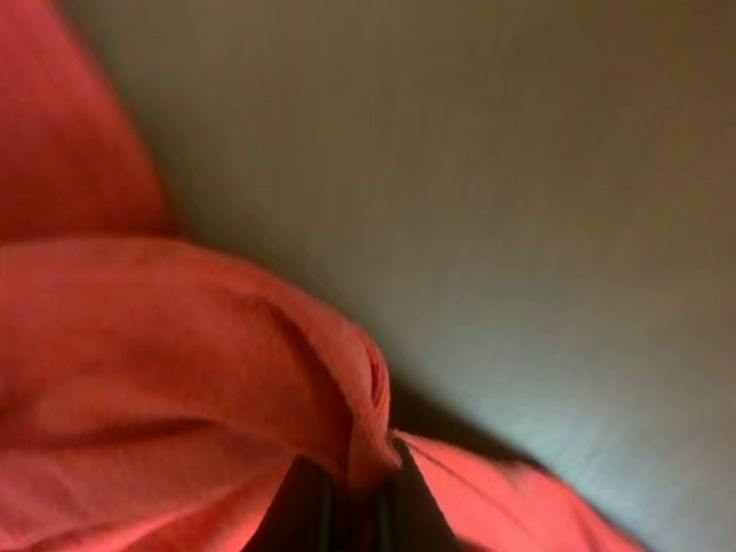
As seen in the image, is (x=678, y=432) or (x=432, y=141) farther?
(x=678, y=432)

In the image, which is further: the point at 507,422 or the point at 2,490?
the point at 507,422

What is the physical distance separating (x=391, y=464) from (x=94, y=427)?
107mm

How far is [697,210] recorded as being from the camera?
0.188 metres

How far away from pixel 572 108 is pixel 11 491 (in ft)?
0.697

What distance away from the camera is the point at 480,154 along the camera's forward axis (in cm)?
17.1

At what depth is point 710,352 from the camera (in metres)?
0.191

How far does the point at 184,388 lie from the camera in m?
0.145

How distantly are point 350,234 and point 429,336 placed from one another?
0.043m

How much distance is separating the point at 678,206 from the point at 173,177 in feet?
0.573

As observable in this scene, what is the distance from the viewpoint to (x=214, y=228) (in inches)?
6.12

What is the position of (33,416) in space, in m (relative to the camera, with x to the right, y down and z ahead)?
(-0.097, 0.041, 0.143)

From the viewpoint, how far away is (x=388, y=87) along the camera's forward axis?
165 mm

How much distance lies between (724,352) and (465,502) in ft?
0.369

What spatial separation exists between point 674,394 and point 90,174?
210 millimetres

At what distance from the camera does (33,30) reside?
14.1 cm

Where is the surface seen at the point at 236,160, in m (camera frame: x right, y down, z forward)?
(-0.041, -0.036, 0.156)

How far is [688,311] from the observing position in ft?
0.619

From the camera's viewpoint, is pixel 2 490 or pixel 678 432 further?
pixel 678 432

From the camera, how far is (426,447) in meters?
0.167

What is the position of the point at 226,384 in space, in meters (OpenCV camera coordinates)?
(-0.041, 0.031, 0.145)
